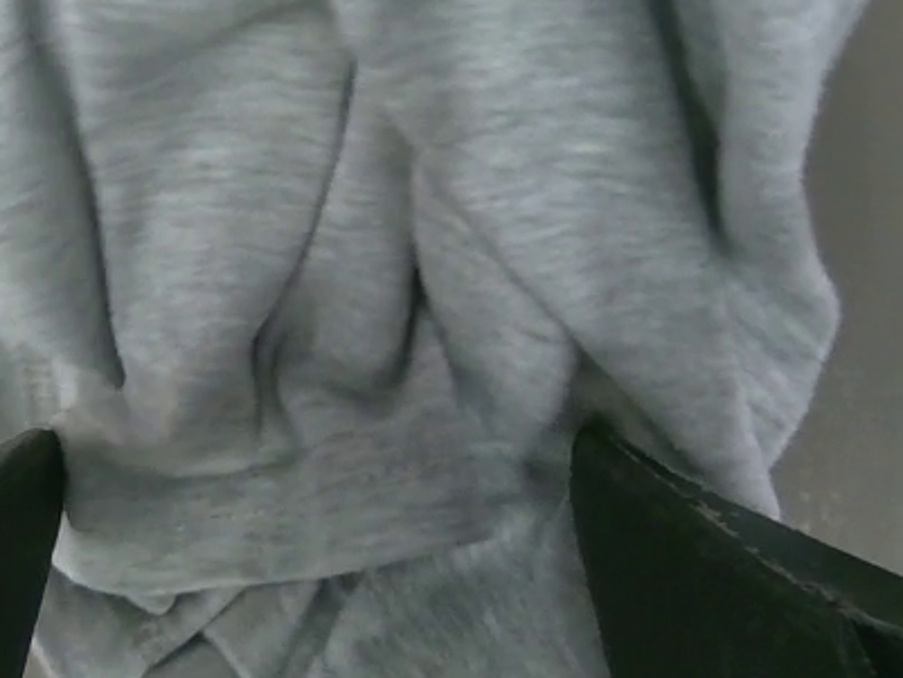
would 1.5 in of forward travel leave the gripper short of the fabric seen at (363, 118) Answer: No.
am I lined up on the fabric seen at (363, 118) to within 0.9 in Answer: No.
